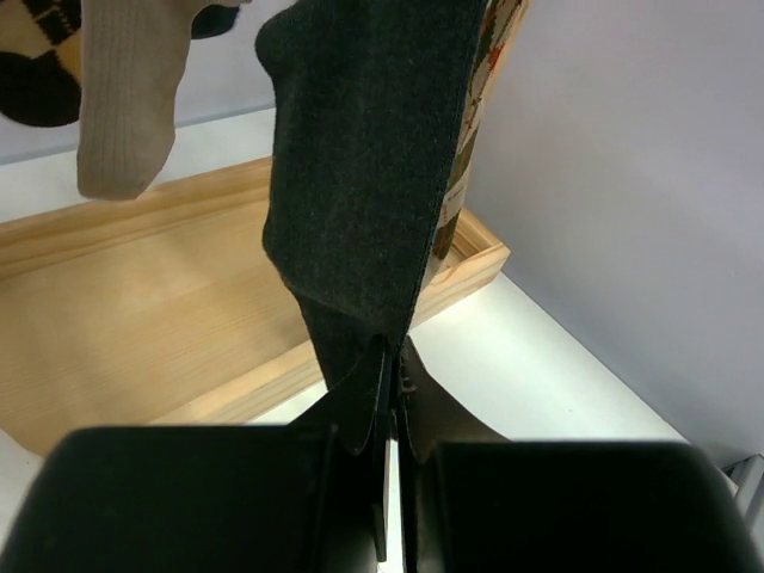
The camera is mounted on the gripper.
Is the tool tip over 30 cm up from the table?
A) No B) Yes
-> A
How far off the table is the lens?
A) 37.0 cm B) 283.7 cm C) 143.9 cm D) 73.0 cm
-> A
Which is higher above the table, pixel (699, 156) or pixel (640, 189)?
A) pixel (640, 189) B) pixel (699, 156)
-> B
